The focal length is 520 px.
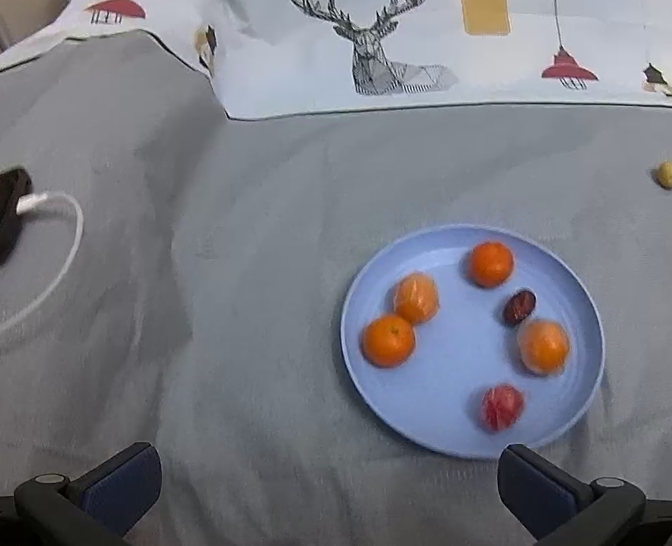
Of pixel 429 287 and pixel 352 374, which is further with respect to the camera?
pixel 429 287

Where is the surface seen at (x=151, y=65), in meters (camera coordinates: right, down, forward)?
(-0.172, -0.198, 0.441)

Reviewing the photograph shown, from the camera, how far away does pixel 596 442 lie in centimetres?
32.4

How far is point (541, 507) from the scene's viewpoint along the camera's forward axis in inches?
4.06

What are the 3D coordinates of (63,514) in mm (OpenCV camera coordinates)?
(-48, 41, 75)

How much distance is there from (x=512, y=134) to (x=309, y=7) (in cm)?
30.1

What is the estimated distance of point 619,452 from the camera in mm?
316

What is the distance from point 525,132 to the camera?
0.53 m

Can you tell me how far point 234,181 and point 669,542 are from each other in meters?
0.48

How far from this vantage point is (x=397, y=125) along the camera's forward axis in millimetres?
554

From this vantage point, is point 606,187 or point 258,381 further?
point 606,187

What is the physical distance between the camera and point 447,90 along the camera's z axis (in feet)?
1.92

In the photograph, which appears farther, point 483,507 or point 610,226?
point 610,226

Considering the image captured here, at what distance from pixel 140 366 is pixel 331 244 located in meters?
0.20

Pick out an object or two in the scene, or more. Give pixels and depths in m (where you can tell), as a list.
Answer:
- white patterned sheet band [488, 17]
- white charging cable [79, 232]
- red wrapped fruit [501, 407]: 0.327 m
- light blue plate [460, 436]: 0.338 m
- dark date [519, 306]: 0.383 m

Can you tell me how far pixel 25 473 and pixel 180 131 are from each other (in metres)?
0.32

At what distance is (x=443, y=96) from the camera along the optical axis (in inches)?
22.80

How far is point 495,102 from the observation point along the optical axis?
0.57m
